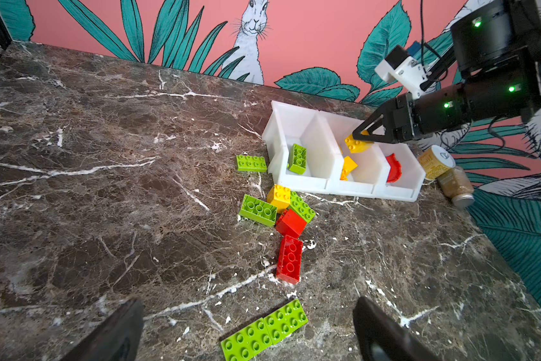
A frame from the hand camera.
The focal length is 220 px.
If the robot picked up the long green brick seen at x=264, y=332, which horizontal direction would it need to carry it to reach the yellow brick seen at x=357, y=143?
Options: right | left
right
Is 20 cm of forward travel too little to carry the fingertips to the point where they line up with the yellow brick seen at x=357, y=143?
Options: Yes | No
Yes
Is the gripper to the left or right of the studded green brick seen at x=302, y=206 in the image?
Options: right | left
left
quick one: in the image, would the yellow brick seen at x=357, y=143 go down or up to get to the longer red brick seen at x=290, y=259?
Options: up | down
down
The yellow brick seen at x=357, y=143 is the goal; which way does the long green brick seen at x=264, y=332 move relative to the camera: farther or closer?
Options: closer | farther
farther
With respect to the gripper's fingertips, which is farther: the short green brick seen at x=251, y=163 or the red cube seen at x=290, y=223?
Options: the short green brick | the red cube
the short green brick
